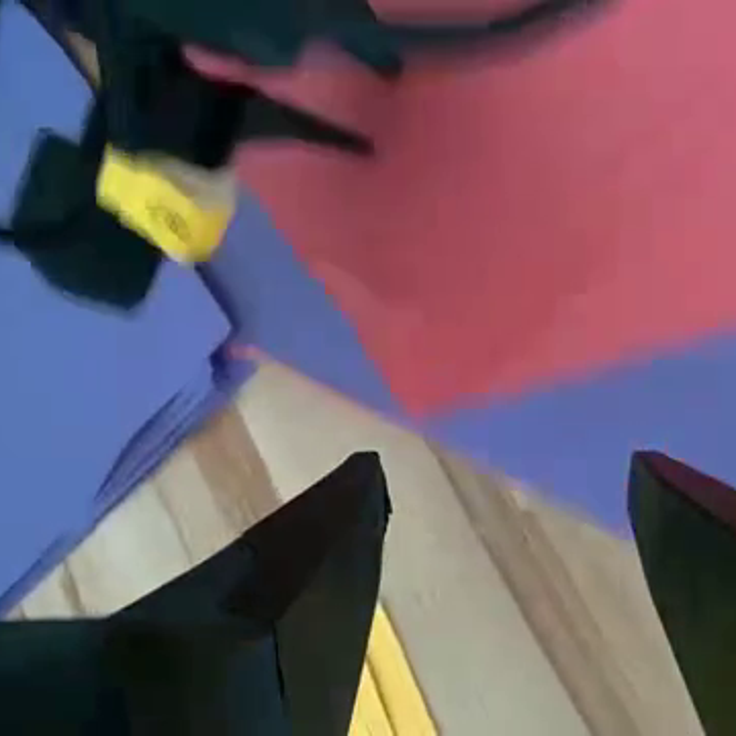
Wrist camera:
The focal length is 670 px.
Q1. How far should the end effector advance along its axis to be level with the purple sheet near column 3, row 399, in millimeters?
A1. 218 mm

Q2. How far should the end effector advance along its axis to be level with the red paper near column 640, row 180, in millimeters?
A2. 125 mm

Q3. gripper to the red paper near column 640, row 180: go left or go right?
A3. right

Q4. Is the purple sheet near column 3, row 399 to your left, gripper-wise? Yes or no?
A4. yes

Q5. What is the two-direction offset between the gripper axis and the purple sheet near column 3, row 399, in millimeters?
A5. 244 mm left; 79 mm down

